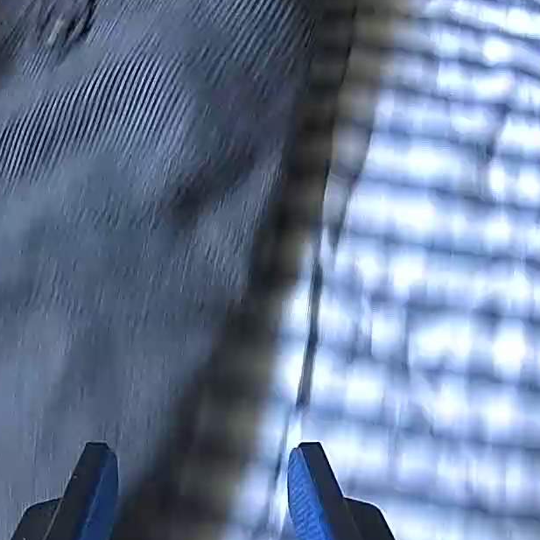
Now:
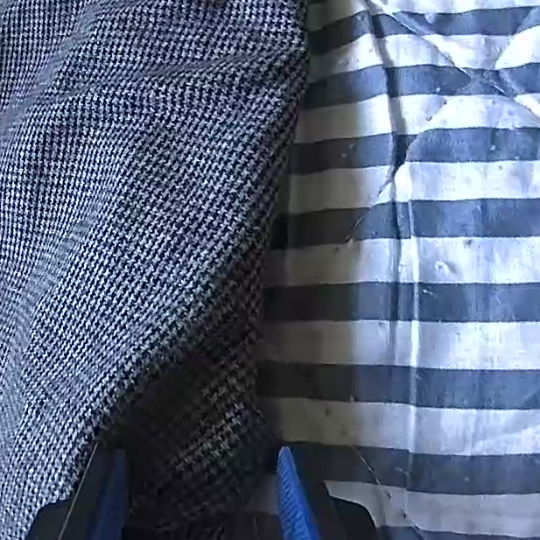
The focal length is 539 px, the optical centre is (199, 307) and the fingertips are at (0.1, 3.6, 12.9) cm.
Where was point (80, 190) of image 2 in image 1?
[24, 355]
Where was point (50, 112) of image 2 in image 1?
[10, 268]
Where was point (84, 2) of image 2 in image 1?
[66, 153]
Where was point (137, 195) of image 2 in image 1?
[74, 388]
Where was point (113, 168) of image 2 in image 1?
[57, 351]
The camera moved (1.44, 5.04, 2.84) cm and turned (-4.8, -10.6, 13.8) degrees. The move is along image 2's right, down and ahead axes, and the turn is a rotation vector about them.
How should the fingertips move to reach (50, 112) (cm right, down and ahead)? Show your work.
Match in image 1: (10, 268)
Lens distortion: too large to triangulate
Estimated depth: about 17.4 cm
Right of the camera: about -5.2 cm
Down from the camera: about -6.8 cm
From the fingertips = (right, down, depth) - fingertips = (-5.2, -6.8, 17.4) - (0.1, 3.6, 12.9) = (-5.3, -10.4, 4.5) cm
Between the fingers? no
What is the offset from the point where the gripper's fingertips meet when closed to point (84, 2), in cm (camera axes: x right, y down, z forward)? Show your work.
Match in image 1: (66, 153)
Lens distortion: too large to triangulate
Estimated depth: about 18.3 cm
Right of the camera: about -4.5 cm
Down from the camera: about -11.9 cm
From the fingertips = (right, down, depth) - fingertips = (-4.5, -11.9, 18.3) - (0.1, 3.6, 12.9) = (-4.6, -15.5, 5.4) cm
Between the fingers? no
